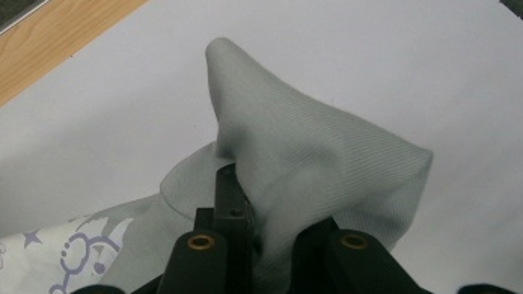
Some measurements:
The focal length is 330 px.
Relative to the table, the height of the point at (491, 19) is 0.000 m.
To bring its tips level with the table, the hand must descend 0.208 m.
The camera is 0.321 m above the table.
